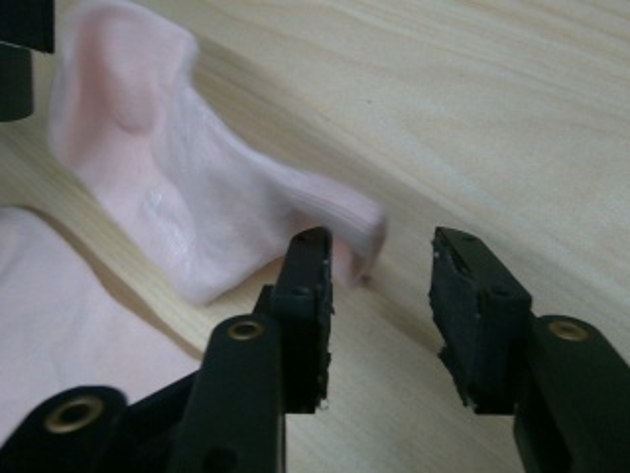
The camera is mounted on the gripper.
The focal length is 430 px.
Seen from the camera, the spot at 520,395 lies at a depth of 7.0 cm.
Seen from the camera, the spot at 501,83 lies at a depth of 14.0 cm.
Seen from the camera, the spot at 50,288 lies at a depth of 17.2 cm.
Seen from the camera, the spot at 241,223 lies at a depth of 13.0 cm.
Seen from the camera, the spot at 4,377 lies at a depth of 16.9 cm.
